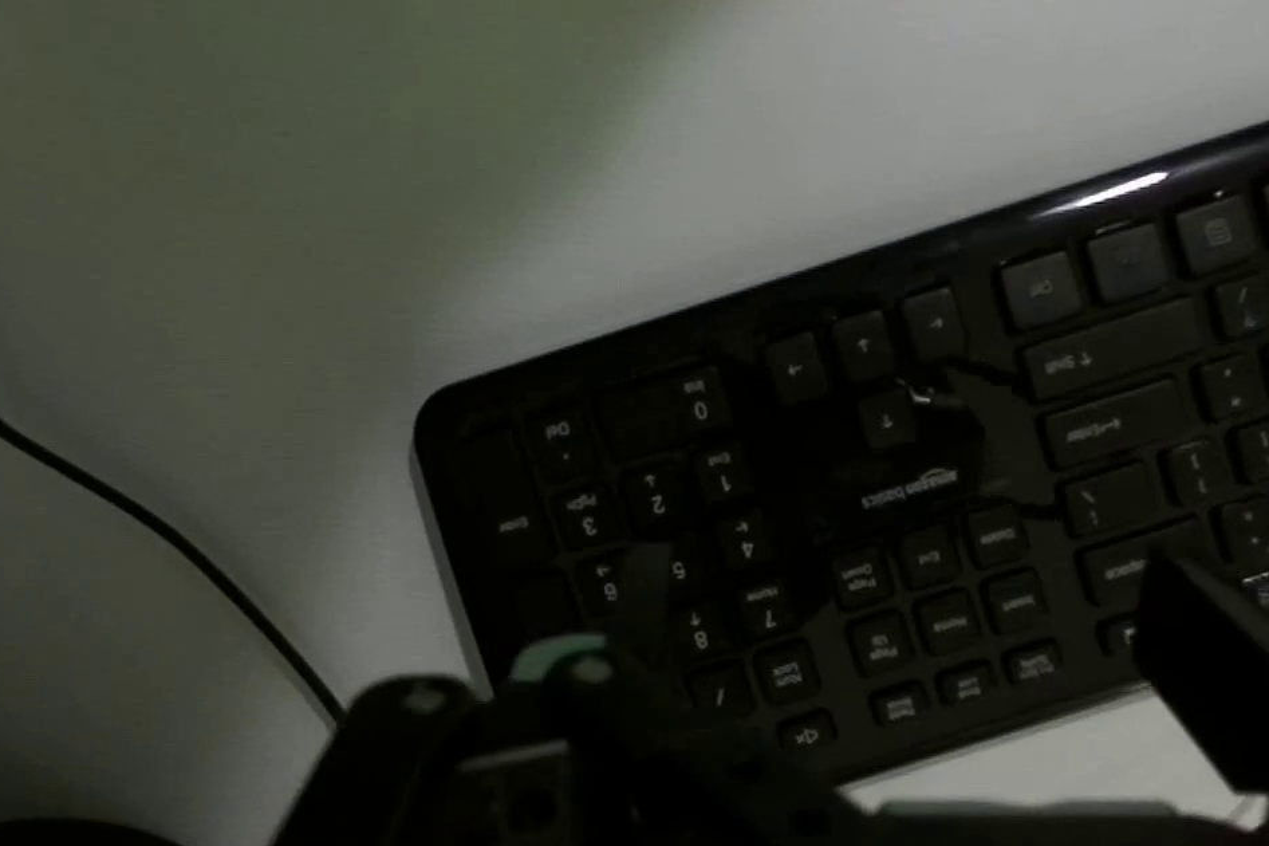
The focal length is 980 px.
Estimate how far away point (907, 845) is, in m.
0.080
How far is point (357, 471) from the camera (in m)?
0.273
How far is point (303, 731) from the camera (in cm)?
28.7
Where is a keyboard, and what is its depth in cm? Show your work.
Position in the image: (1214, 357)
Edges: (979, 216), (1131, 689)
Size in pixels = sqrt((1131 - 979)^2 + (689 - 216)^2) = 497 px
Actual size: about 13.4 cm
Depth = focal length * actual size / size in pixels = 980 * 13.4 / 497 = 26.4 cm
